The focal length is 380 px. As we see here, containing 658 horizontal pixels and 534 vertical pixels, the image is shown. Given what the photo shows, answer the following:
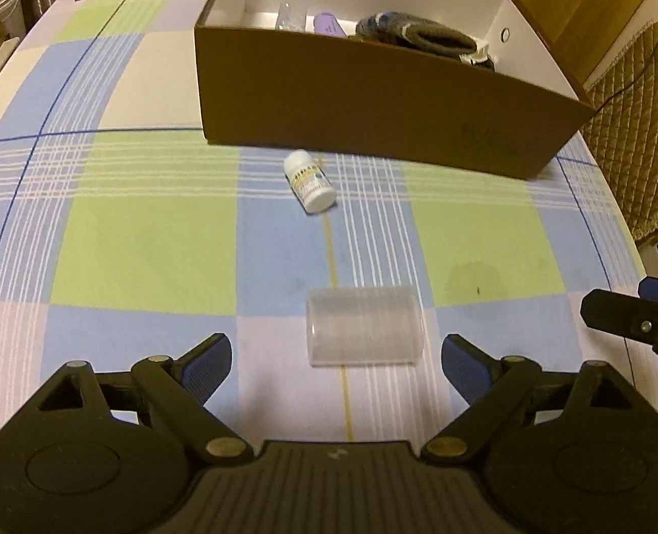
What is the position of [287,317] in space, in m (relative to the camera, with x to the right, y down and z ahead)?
(-0.029, 0.035, 0.261)

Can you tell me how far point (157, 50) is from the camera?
1.164 ft

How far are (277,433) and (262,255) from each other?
5.04 inches

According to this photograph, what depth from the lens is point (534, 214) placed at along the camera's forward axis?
34.7 cm

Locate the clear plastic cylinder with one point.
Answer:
(363,326)

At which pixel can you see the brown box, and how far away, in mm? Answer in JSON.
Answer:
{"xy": [372, 93], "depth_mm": 265}

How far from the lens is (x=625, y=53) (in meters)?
0.599

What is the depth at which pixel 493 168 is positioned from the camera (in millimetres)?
349

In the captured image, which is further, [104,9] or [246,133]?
[104,9]

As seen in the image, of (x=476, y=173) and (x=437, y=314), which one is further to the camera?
(x=476, y=173)

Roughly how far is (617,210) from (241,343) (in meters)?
0.472

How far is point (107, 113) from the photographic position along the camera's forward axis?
1.011ft

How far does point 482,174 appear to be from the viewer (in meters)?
0.356

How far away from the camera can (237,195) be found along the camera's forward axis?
0.297m

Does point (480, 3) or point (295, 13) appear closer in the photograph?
point (295, 13)

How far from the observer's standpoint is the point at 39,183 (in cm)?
26.5

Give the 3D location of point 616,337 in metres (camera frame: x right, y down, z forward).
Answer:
(0.293, 0.077, 0.300)

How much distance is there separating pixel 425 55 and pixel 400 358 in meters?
0.216

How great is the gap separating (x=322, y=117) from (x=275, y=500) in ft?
0.942

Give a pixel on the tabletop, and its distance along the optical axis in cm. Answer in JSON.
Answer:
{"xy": [144, 250], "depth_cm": 26.2}
